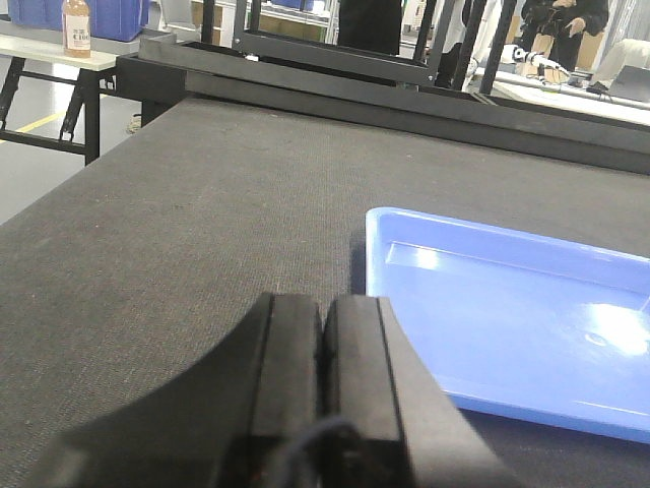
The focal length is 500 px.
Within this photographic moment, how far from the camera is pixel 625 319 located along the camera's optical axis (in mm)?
455

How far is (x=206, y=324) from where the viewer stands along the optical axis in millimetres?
341

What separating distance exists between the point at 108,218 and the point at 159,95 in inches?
31.24

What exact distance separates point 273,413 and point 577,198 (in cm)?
81.5

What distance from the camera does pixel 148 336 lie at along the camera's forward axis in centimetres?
32.0

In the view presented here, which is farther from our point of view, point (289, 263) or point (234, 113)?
point (234, 113)

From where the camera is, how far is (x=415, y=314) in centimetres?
40.9

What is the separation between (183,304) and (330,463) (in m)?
0.300

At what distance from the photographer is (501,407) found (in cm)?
29.5

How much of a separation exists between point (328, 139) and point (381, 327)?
76.5cm

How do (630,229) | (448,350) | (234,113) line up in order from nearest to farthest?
(448,350) < (630,229) < (234,113)

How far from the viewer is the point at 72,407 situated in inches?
10.22

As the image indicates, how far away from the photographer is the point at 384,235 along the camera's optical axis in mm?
510

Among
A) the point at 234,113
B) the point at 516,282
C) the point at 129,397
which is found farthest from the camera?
the point at 234,113

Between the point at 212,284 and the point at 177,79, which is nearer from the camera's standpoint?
the point at 212,284

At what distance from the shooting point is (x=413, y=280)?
458 millimetres

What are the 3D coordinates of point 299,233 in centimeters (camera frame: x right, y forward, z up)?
(-1.4, 50.2, -1.2)

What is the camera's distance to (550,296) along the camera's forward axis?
467mm

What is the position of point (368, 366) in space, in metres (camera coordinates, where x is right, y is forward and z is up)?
(0.009, 0.086, -0.025)

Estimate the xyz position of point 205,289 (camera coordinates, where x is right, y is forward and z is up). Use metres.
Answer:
(-0.082, 0.382, -0.051)

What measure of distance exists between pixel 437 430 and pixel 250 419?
0.026m

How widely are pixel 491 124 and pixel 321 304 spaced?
2.284 ft

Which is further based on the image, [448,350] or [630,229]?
[630,229]
